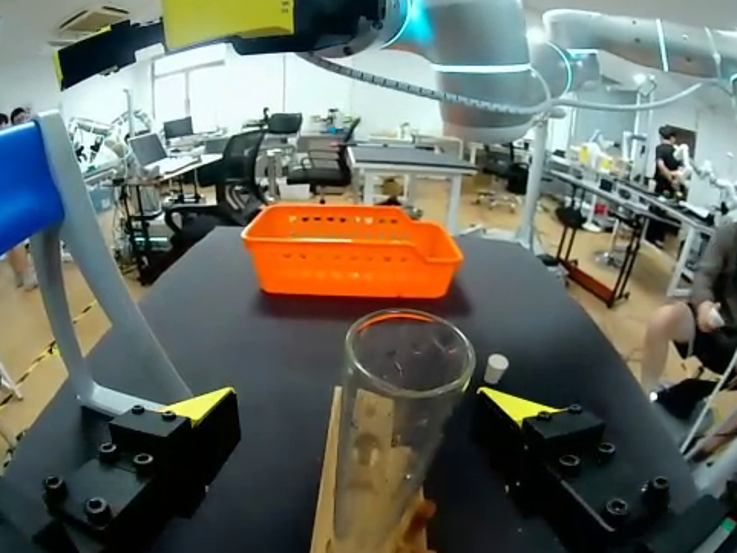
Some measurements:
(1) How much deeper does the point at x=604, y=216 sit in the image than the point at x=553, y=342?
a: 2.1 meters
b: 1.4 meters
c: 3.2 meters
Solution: c
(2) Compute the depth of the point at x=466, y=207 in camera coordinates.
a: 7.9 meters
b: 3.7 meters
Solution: b
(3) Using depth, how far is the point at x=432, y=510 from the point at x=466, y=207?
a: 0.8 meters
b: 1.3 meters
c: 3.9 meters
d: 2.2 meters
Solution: c
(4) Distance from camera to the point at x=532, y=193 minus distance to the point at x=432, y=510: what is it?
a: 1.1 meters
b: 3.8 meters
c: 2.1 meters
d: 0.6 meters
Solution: c
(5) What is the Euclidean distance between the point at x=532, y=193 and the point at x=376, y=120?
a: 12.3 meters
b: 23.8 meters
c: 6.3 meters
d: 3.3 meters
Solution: d
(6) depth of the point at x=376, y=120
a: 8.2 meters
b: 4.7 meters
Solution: b
